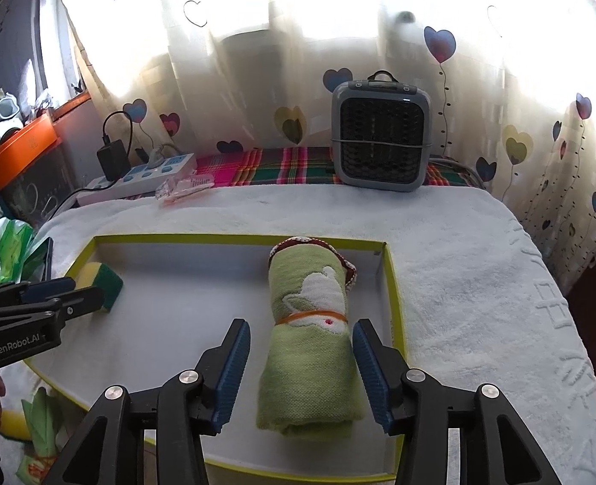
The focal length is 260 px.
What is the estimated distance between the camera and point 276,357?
11.2cm

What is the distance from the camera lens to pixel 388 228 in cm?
23.8

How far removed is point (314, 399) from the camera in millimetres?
94

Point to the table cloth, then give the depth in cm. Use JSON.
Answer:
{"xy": [470, 280], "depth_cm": 18.3}

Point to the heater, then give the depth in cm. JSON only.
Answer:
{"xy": [381, 136], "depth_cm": 26.6}

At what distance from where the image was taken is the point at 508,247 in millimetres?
205

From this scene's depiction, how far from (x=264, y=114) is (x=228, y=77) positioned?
0.299 ft

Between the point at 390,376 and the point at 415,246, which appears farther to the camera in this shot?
the point at 415,246

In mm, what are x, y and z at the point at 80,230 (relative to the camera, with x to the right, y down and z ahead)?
(-327, -25, 295)

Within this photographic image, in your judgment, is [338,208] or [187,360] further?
[338,208]

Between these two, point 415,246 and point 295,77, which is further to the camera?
point 295,77

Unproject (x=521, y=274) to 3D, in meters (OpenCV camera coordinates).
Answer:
(0.214, 0.027, 0.182)

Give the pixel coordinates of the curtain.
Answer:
[527,113]

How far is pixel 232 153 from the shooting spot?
441 millimetres

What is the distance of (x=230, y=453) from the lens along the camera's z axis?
4.15 inches

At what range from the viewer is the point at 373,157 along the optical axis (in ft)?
0.926

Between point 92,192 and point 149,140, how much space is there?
0.472 feet

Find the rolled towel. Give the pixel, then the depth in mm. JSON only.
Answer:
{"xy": [311, 340], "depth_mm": 114}

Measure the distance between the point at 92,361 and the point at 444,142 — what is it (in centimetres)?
57.4

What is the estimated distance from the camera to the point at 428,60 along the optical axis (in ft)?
1.004

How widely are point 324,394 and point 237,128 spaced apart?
418mm
